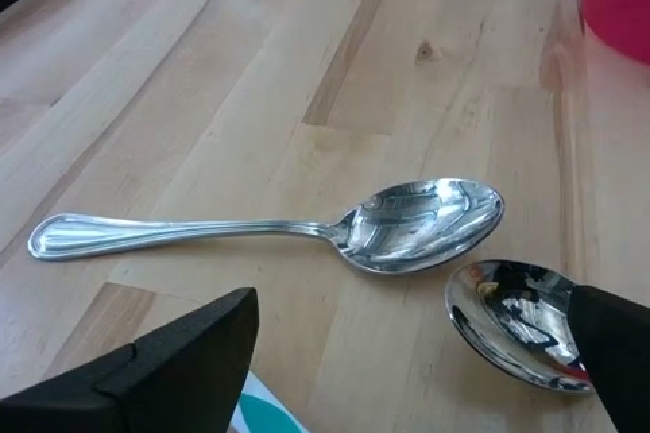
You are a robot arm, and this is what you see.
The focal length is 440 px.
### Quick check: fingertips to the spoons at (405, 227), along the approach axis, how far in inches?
1.9 inches

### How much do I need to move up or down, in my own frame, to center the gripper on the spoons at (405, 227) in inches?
0.1 inches up

